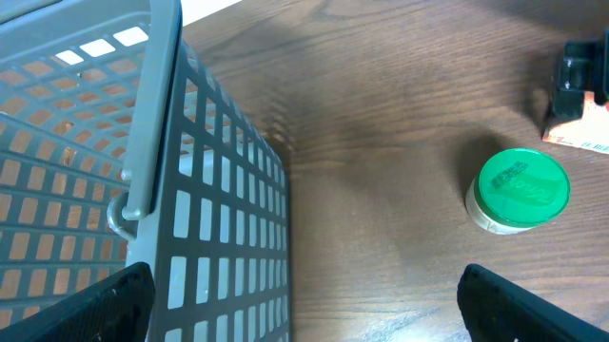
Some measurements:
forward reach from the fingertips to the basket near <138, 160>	4.8 cm
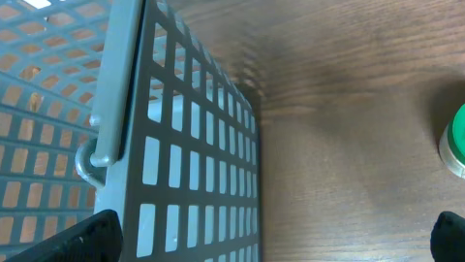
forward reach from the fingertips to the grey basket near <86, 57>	24.9 cm
